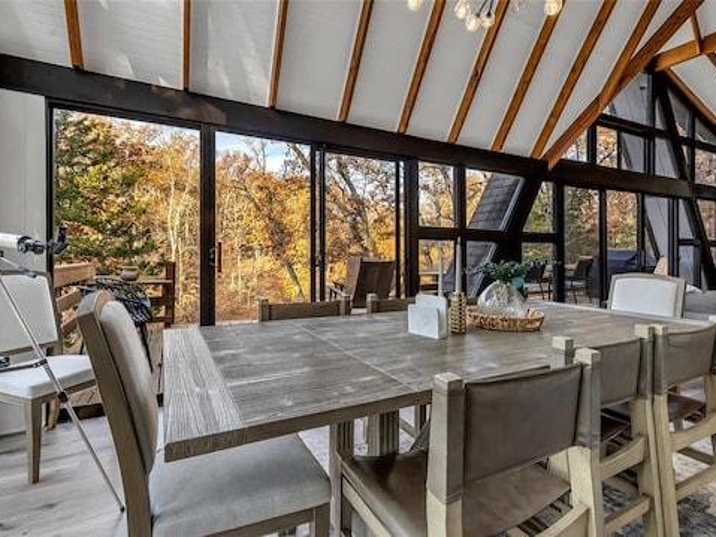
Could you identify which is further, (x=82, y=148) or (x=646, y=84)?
(x=646, y=84)

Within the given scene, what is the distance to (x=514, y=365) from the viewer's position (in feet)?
4.38

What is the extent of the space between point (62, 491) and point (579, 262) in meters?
6.19

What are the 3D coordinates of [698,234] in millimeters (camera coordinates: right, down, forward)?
(6015, -606, 7337)

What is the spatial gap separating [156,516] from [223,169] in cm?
304

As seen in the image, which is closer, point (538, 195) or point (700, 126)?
point (538, 195)

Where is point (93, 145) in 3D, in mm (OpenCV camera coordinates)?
(-2048, -949, 3297)

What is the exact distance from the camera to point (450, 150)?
186 inches

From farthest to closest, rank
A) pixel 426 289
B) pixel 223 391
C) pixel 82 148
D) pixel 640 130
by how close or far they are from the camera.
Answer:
pixel 640 130 > pixel 426 289 > pixel 82 148 > pixel 223 391

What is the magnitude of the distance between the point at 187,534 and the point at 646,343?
56.4 inches

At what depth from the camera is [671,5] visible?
4685 millimetres

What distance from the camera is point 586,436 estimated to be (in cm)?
102

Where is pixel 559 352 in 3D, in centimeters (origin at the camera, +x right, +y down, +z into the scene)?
(53, 22, 110)

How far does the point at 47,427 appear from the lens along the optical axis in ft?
9.25

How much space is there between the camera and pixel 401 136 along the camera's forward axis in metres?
4.38

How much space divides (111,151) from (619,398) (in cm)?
374

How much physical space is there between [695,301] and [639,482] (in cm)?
265

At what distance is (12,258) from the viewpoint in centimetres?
274

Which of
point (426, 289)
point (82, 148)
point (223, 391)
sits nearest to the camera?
point (223, 391)

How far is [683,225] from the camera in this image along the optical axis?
289 inches

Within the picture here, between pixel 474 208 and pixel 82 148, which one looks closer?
pixel 82 148

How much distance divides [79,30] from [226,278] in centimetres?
201

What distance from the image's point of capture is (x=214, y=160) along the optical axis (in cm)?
351
